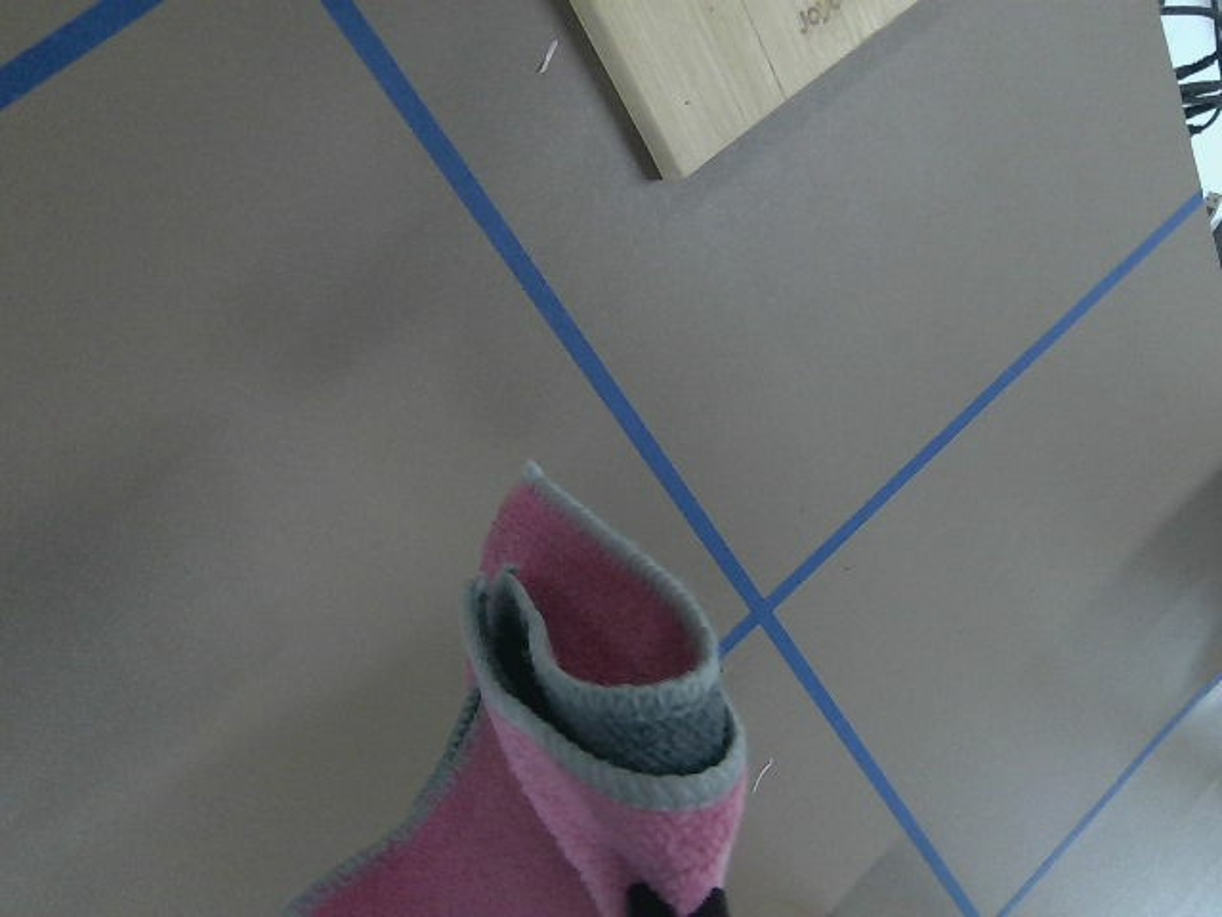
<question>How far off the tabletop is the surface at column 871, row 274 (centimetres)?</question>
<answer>It's 0.0cm up.</answer>
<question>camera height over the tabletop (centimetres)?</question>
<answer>It's 36.5cm up.</answer>
